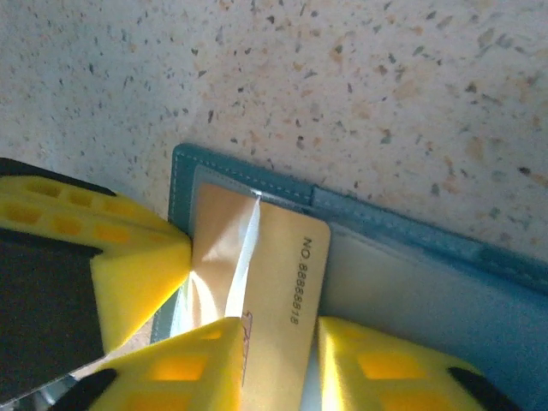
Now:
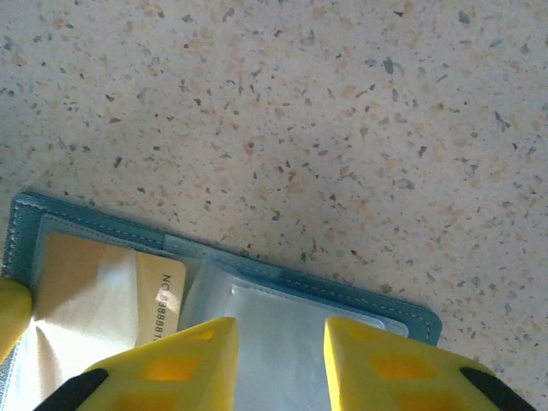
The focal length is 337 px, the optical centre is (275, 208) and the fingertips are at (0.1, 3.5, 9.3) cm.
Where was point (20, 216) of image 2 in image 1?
[179, 167]
